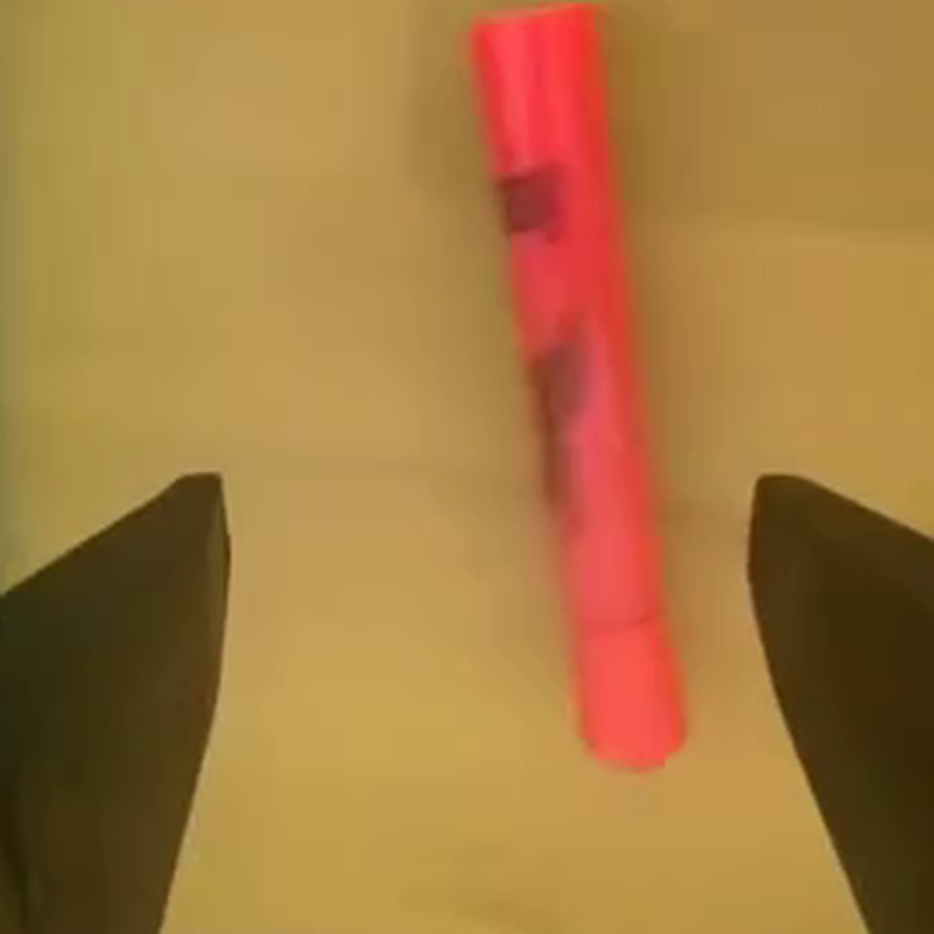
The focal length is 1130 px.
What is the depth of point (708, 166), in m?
0.171
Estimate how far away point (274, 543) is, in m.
0.205
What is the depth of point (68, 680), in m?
0.066
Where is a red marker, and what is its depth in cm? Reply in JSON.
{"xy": [533, 47], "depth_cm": 14.9}
